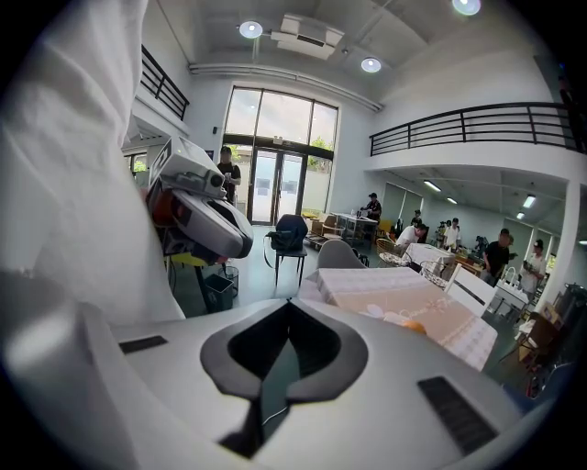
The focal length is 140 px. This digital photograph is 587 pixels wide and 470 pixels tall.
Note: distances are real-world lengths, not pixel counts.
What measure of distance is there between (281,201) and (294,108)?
120.98 inches

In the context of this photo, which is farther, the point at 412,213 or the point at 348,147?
the point at 412,213

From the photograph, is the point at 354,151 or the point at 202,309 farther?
the point at 354,151

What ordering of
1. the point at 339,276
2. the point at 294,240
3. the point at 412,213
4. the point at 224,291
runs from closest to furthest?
the point at 339,276, the point at 224,291, the point at 294,240, the point at 412,213

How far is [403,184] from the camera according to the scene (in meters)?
4.72

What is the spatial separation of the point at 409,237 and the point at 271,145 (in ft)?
14.04

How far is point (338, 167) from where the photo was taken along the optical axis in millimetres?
4110

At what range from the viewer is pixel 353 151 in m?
4.04

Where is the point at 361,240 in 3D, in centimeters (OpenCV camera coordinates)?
(193.9, 19.2, 366.8)

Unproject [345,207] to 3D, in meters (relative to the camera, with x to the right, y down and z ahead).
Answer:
(1.781, -0.891, 4.507)

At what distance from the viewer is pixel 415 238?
2.32 metres

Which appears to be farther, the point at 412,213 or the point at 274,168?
the point at 412,213

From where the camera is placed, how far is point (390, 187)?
4647 millimetres

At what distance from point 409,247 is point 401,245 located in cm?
59.9

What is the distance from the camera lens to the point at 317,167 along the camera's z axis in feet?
14.02

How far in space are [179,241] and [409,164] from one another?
4402 mm

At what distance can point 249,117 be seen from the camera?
11.048 feet

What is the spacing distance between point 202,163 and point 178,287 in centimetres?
194.2

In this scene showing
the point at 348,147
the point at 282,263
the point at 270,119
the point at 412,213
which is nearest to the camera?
the point at 282,263

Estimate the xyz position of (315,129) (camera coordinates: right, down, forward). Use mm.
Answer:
(752, -3355, 3878)

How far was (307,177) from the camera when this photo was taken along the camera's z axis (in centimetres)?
430.5

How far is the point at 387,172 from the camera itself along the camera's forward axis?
445.7 centimetres

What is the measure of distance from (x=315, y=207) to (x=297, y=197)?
69.3cm
